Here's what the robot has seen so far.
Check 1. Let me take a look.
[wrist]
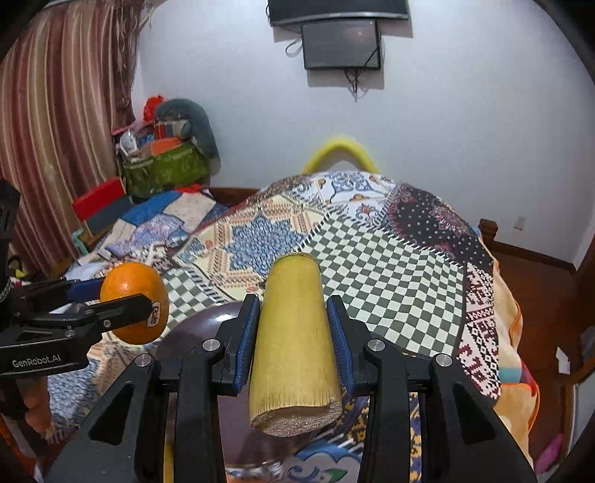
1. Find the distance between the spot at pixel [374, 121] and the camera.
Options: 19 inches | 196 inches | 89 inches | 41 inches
41 inches
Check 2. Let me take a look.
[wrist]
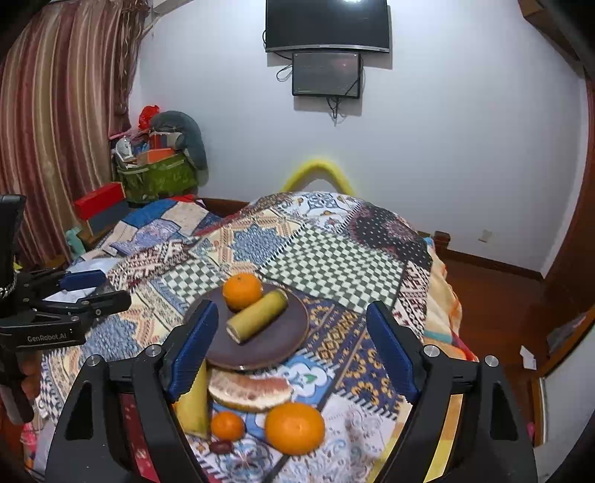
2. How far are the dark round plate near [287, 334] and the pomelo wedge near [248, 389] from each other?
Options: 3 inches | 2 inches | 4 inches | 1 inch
4 inches
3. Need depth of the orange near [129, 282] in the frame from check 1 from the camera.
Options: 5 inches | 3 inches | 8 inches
5 inches
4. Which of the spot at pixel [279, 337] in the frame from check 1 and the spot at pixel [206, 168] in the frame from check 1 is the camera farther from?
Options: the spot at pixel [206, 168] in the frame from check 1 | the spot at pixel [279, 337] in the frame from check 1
the spot at pixel [206, 168] in the frame from check 1
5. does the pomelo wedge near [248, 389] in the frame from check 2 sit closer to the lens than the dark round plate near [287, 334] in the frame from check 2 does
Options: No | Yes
Yes
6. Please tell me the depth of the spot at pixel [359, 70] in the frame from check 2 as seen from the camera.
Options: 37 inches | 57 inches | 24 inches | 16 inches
37 inches
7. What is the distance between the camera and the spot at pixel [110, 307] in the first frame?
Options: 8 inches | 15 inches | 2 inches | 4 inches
4 inches
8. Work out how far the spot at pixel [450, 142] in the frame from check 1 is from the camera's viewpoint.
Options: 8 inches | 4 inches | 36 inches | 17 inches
36 inches
